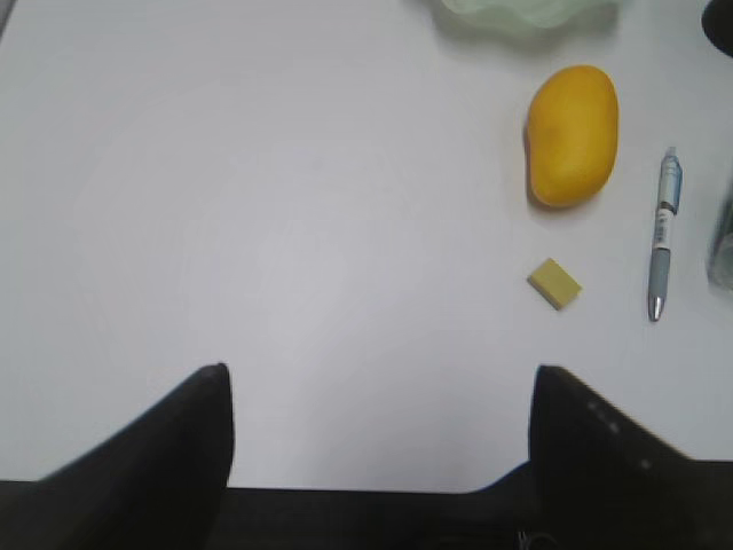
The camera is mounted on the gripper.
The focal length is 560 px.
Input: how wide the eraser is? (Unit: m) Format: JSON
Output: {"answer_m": 0.032}
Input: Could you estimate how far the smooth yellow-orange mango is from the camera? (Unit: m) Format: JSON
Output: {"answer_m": 0.404}
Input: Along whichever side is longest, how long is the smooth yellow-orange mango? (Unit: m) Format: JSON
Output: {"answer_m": 0.105}
